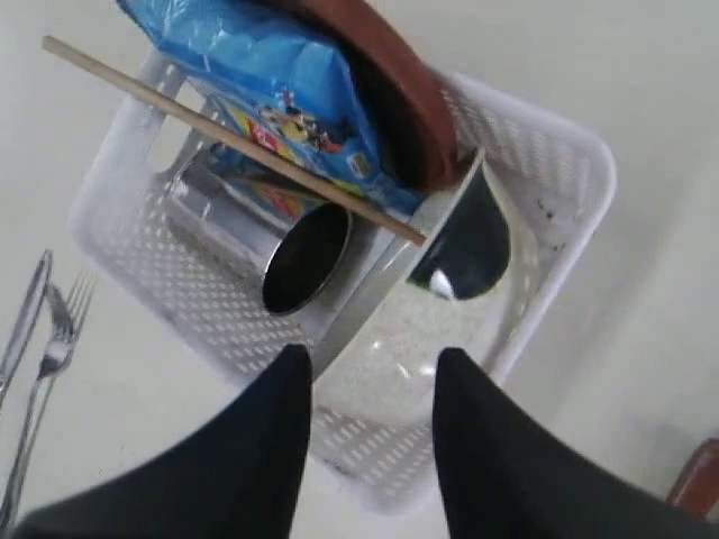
Not the pixel distance, the real one: how far is the brown plate near (396, 94) from the steel cup near (301, 261) (m)?
0.113
Let me check the distance from the off-white bowl near (449, 299) to the surface at (74, 407). (in m)
0.317
Can you tell me whether the brown plate near (396, 94) or the surface at (74, 407) is closer to the camera?
brown plate near (396, 94)
Estimate the camera's range to the off-white bowl near (449, 299). (in m)
0.180
Which is closer to where the photo was taken from, the steel cup near (301, 261) or the surface at (389, 318)?
surface at (389, 318)
Are the camera and the surface at (140, 171) separated by more than 0.14 meters?
Yes
What depth would a depth sensor at the camera report for the surface at (500, 444) (m)?
0.078
In this image, is the surface at (245, 194) over 0.6 meters away from the camera?
No
